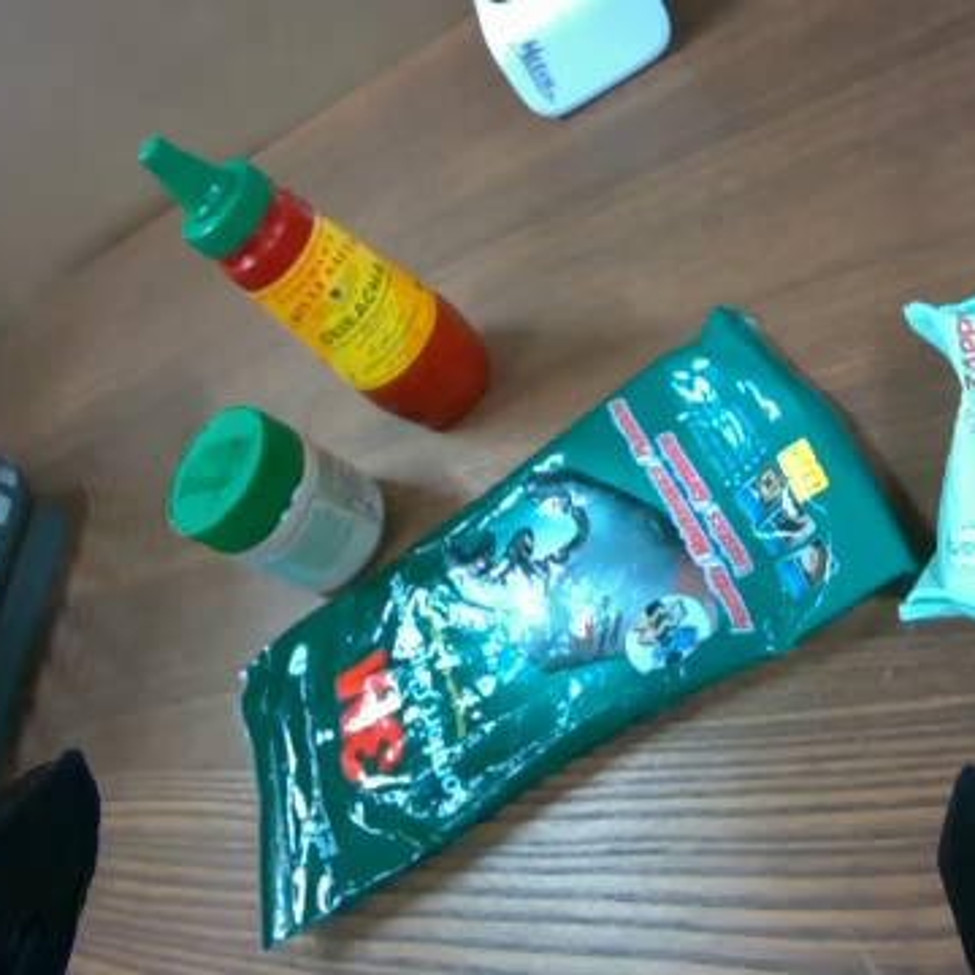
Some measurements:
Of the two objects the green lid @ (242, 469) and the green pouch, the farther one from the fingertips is the green lid.
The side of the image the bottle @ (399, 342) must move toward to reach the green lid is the left.
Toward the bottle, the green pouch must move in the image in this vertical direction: up.
